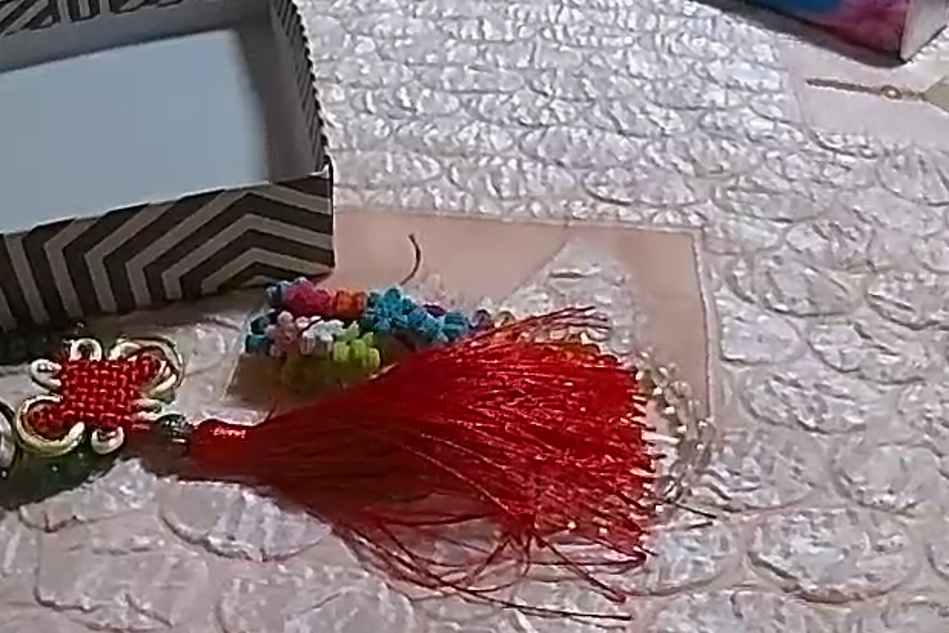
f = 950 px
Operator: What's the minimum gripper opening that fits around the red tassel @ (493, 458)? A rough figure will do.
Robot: 56 mm
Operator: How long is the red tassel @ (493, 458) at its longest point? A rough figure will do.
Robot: 115 mm
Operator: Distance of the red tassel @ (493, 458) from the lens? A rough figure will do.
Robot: 226 mm
